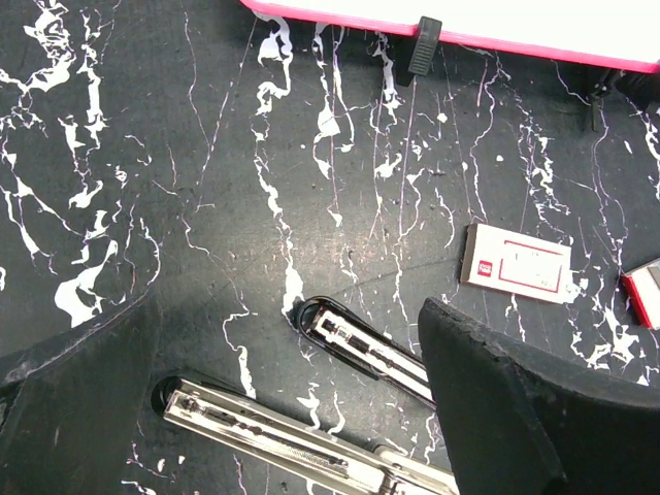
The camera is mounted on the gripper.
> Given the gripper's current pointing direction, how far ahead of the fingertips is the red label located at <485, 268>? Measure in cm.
9.1 centimeters
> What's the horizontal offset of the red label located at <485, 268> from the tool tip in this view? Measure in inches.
right: 4.9 inches
